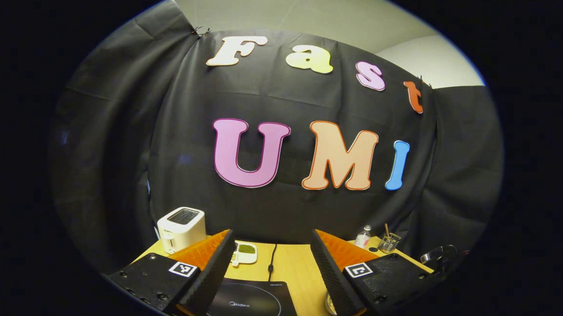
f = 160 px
Q: Looking at this photo, what's the depth of the point at (x=208, y=220)?
1: 58.0 cm 2: 106.4 cm 3: 31.6 cm
A: 1
Q: Please tell me the depth of the point at (x=297, y=180) as seen from the camera.
1: 59.7 cm 2: 34.6 cm 3: 102.9 cm 4: 177.5 cm
A: 1
Q: Looking at this photo, what's the depth of the point at (x=195, y=86)?
1: 55.1 cm 2: 79.7 cm
A: 1
Q: The point at (x=344, y=189) is how far from the camera?
1: 61.6 cm 2: 125.1 cm
A: 1
Q: Can you tell if the point at (x=355, y=188) is more than 30 cm away from the camera?
1: No 2: Yes
A: 2
